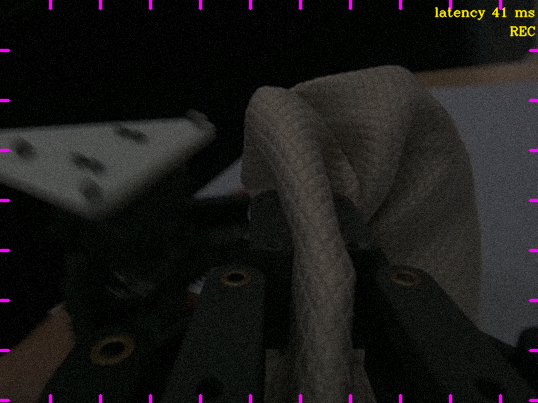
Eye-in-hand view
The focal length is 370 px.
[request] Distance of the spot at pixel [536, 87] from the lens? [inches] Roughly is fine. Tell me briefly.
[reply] Close to 15 in.
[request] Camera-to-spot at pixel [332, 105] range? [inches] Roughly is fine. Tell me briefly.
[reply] Estimated at 5 in.
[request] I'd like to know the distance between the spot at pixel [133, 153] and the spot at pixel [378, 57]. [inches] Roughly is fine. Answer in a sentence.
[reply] It comes to 55 in.
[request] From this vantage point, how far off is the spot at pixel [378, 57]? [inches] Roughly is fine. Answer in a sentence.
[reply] It's about 53 in away.
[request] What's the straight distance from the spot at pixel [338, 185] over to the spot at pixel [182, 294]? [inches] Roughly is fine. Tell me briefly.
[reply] About 3 in.
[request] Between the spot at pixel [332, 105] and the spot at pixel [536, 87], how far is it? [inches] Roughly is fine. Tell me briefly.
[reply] Around 15 in.
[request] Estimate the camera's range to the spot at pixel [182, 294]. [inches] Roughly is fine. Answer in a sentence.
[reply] It's about 6 in away.
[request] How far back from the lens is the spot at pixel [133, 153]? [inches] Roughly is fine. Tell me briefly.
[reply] 5 in, roughly.
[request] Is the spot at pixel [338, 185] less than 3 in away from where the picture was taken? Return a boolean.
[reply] False
